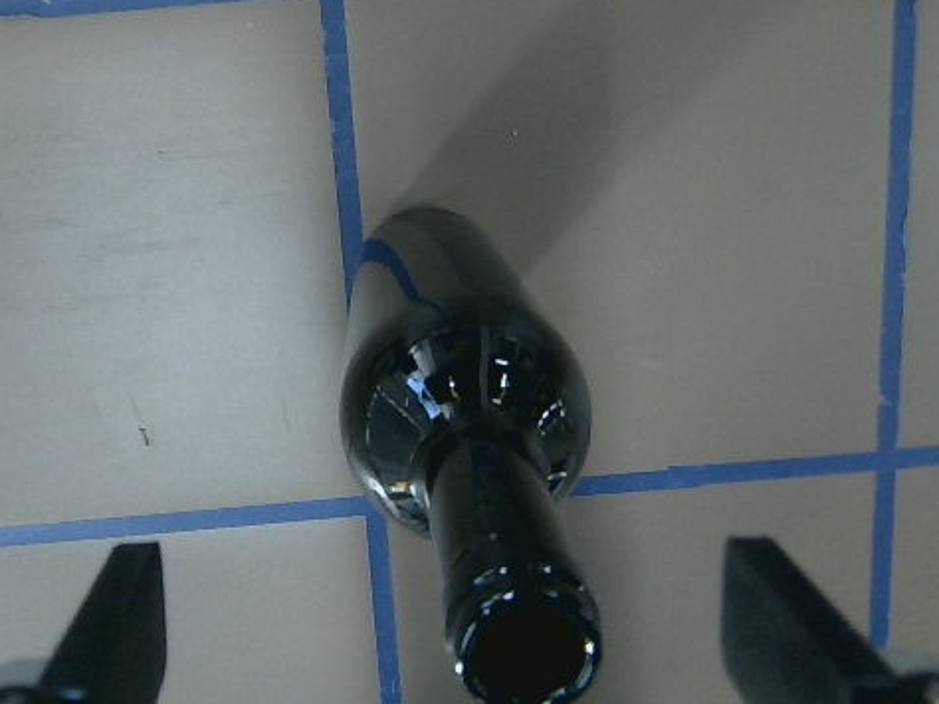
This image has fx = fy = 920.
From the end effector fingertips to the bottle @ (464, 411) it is 76 millimeters.
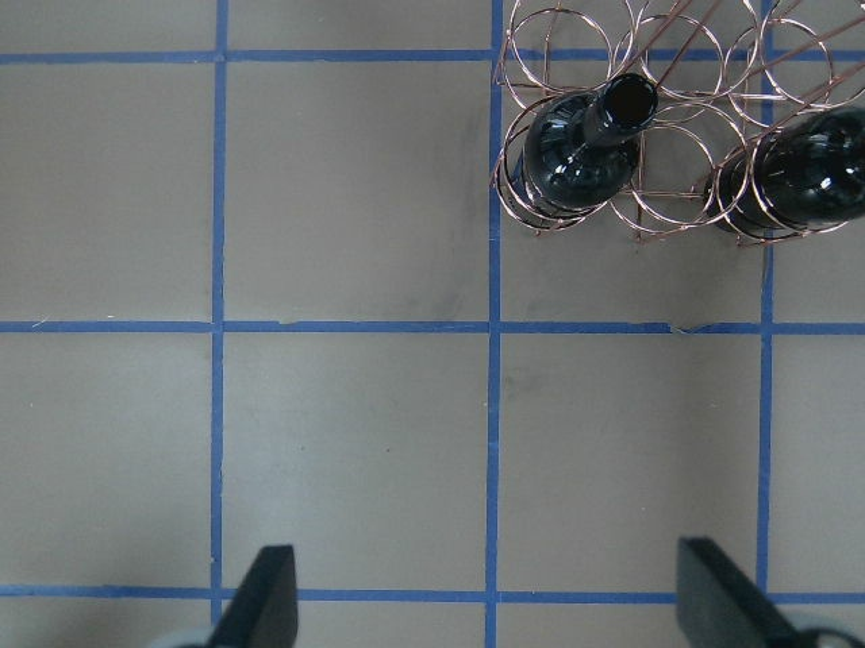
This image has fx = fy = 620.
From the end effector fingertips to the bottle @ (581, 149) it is 261 millimeters.
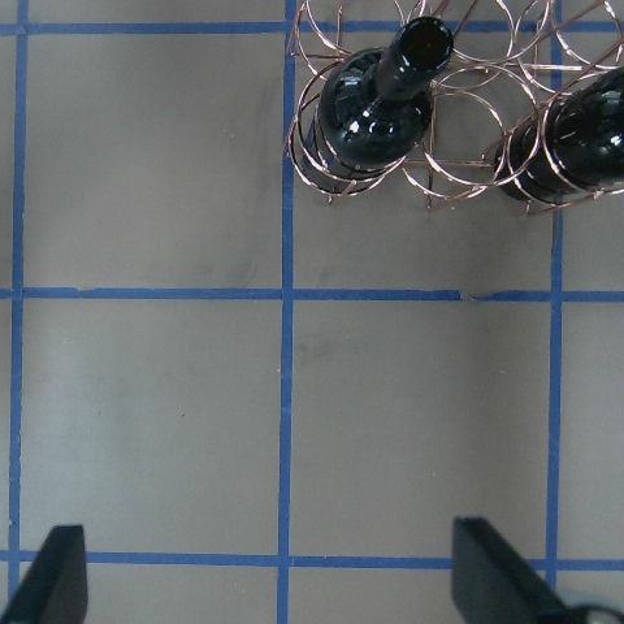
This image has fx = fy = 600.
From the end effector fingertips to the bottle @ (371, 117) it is 270 millimeters.
